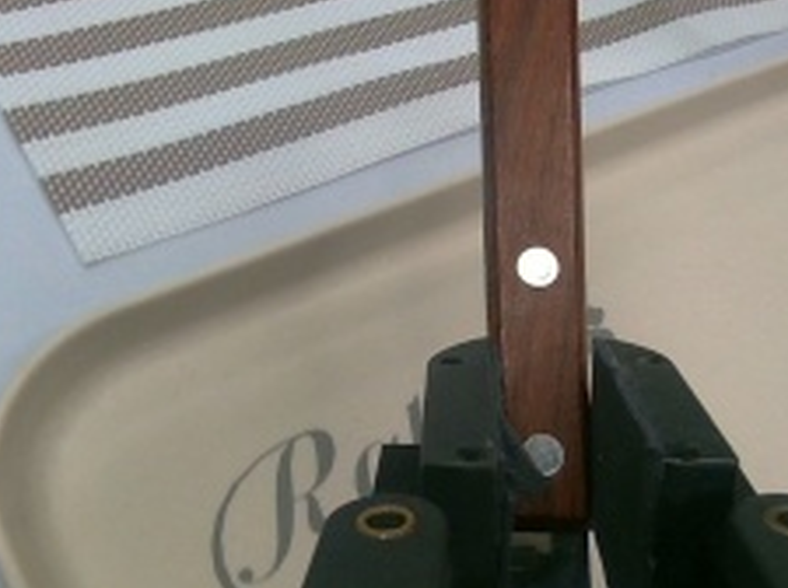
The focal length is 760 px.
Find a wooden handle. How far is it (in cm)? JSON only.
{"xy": [530, 19], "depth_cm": 10.9}
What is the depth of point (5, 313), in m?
0.155
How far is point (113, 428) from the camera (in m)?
0.145
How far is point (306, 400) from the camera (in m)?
0.155
